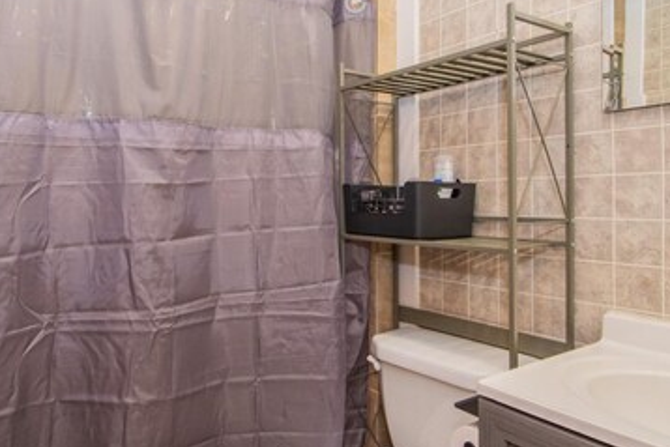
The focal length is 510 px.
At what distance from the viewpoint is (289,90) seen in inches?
58.1

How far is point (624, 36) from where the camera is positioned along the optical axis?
114 cm

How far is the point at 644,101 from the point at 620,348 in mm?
540

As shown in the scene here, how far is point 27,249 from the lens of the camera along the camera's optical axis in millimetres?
1144

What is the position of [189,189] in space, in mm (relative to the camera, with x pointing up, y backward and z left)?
(92, -1333, 386)

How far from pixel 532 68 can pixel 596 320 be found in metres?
0.64

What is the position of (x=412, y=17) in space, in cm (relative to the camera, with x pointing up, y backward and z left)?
(67, -163, -25)

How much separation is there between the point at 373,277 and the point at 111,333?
0.80 meters

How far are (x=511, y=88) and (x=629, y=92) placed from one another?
267 millimetres

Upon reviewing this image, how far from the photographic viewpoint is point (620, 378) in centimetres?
103

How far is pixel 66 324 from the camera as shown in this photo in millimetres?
1207

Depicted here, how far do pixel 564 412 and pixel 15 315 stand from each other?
3.69 ft

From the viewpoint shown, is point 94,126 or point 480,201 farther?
point 480,201

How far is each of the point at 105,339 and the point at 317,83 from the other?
0.91 meters

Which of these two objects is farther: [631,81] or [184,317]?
[184,317]

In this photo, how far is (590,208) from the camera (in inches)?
48.0

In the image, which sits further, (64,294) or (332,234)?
(332,234)

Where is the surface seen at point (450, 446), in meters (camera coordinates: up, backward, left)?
(-0.54, -1.29, -0.28)

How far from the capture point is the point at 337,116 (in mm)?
1592

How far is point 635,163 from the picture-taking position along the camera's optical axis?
113 cm

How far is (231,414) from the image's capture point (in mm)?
1427
